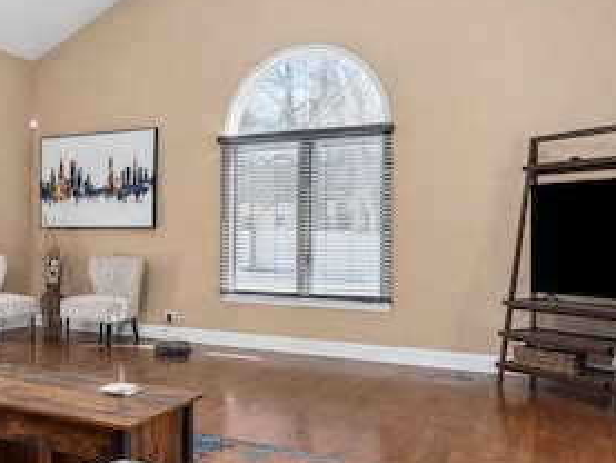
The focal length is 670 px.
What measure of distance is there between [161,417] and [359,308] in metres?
3.54

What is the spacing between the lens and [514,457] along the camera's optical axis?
3.46 m

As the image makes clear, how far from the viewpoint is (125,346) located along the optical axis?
19.3ft

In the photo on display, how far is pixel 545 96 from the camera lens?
208 inches

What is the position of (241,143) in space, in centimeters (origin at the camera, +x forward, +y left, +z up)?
(608, 63, 79)

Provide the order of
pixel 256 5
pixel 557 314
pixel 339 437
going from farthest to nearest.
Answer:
1. pixel 256 5
2. pixel 557 314
3. pixel 339 437

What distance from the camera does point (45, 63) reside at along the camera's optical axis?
267 inches

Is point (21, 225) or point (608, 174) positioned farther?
point (21, 225)

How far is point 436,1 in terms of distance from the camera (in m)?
5.55

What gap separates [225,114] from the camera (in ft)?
20.1

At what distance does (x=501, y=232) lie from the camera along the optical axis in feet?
17.5

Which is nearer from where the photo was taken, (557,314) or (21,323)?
(557,314)

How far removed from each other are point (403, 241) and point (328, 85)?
1.48 m

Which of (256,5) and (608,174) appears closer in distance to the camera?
(608,174)

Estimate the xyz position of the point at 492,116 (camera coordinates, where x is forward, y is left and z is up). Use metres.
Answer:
(5.39, -1.31, 0.85)

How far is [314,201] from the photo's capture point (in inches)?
233

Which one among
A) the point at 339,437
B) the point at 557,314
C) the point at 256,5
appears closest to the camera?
the point at 339,437

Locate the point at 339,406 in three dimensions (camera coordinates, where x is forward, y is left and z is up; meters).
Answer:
(4.19, -0.16, -1.06)

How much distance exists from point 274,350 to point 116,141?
2540mm

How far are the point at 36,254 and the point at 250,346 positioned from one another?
2.59m

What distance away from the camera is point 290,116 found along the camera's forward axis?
601 cm

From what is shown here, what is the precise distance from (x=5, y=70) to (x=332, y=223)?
3.69 meters

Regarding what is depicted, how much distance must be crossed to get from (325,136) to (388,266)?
3.92 ft
